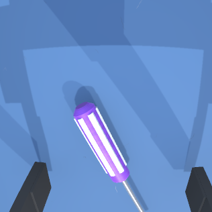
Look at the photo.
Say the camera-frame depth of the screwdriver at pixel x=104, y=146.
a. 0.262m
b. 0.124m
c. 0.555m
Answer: b
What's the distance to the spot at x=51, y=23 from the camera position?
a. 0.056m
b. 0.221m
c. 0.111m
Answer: c
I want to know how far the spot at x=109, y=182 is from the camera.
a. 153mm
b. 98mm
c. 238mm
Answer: a
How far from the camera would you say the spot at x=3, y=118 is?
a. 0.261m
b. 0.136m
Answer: b
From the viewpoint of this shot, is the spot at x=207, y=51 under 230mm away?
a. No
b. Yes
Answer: b
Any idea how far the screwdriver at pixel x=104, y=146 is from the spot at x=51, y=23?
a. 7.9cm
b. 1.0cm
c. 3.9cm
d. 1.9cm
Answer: a
